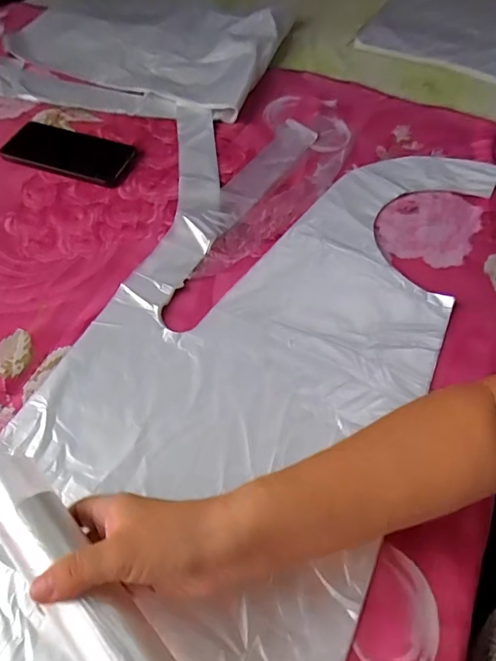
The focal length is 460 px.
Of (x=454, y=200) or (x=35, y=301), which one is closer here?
(x=35, y=301)

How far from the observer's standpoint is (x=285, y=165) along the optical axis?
589 millimetres

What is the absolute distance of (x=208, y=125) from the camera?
0.616 m

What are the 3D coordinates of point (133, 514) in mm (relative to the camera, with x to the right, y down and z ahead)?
(-68, 109, 264)

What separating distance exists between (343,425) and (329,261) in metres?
0.189

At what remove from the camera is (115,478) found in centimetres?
34.8

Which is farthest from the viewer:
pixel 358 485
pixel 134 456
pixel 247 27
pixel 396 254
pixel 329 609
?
pixel 247 27

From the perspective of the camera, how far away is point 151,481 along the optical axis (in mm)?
351

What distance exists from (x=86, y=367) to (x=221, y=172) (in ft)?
1.014

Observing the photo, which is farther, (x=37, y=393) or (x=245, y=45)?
(x=245, y=45)

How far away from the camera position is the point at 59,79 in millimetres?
680

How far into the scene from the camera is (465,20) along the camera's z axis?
0.823 m

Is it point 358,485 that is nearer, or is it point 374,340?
point 358,485

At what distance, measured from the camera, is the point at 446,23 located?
0.817 meters

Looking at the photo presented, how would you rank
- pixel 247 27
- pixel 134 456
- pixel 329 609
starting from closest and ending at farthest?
pixel 329 609, pixel 134 456, pixel 247 27

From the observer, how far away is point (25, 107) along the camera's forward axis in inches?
24.75

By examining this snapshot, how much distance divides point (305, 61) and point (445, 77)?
208mm

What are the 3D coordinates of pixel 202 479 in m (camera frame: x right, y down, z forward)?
(-0.036, 0.118, 0.356)

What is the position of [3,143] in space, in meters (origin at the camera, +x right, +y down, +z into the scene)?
(-0.314, -0.239, 0.582)

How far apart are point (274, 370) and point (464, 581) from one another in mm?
210

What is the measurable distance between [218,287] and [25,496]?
0.267 m

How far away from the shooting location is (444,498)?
289 millimetres

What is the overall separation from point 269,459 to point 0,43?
2.466 ft
